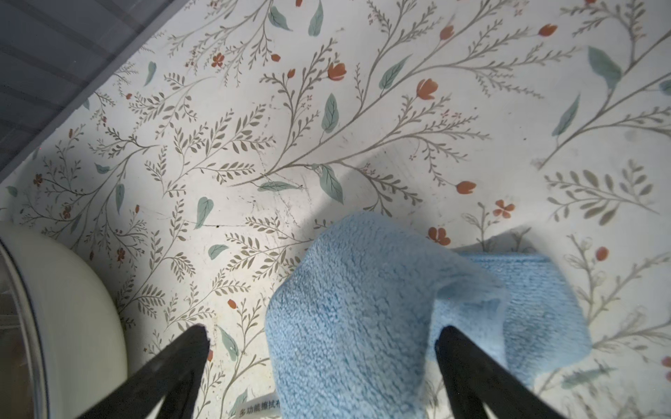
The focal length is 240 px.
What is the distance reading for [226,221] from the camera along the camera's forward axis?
221mm

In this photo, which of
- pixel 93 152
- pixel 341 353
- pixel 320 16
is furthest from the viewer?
pixel 93 152

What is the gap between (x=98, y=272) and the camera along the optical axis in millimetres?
267

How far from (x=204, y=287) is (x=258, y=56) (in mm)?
211

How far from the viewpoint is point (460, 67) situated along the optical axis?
171 millimetres

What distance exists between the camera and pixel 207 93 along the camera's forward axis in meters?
0.238

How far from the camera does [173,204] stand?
0.242m

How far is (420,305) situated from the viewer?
91 mm

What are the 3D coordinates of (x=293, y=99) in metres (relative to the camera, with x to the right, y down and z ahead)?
(-0.028, -0.088, 0.209)

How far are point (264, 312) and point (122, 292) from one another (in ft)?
0.570

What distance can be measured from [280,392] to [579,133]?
0.772ft

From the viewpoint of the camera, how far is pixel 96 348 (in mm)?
184

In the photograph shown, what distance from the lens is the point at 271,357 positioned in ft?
0.487

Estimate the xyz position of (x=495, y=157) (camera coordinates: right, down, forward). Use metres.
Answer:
(0.117, -0.031, 0.161)

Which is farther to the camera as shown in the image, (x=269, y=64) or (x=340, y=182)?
(x=269, y=64)

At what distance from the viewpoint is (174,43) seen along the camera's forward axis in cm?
25.6

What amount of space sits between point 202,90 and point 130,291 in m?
0.212

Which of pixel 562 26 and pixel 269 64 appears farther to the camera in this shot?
pixel 269 64

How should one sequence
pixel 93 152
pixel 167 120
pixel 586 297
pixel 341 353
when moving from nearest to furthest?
pixel 341 353, pixel 586 297, pixel 167 120, pixel 93 152

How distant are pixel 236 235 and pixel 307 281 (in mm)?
105

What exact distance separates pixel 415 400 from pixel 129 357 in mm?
295

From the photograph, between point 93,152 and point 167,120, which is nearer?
point 167,120

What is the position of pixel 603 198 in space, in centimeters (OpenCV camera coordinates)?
(17.0, -0.4, 14.3)
